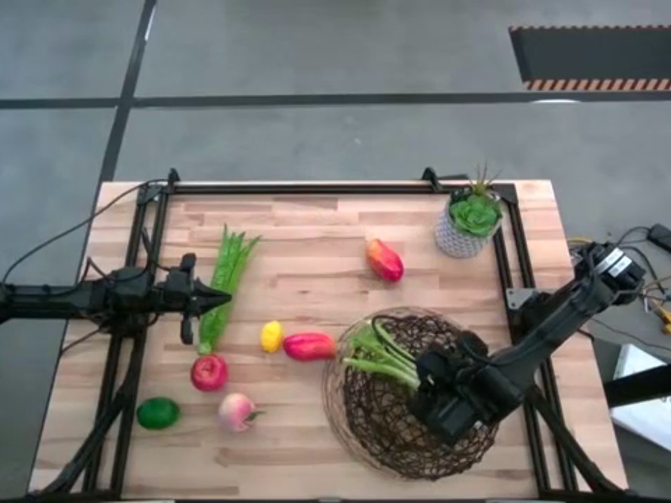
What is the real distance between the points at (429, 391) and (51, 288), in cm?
73.7
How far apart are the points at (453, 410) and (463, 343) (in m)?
0.173
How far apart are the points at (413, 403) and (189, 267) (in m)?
0.512
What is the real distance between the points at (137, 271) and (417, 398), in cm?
55.1
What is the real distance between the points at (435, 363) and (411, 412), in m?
0.095
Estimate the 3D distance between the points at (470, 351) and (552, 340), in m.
0.195
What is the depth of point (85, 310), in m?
0.853
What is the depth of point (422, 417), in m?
0.760
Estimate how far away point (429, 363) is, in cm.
75.8
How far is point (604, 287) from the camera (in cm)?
62.6
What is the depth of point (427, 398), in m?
0.767
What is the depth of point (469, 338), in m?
0.812
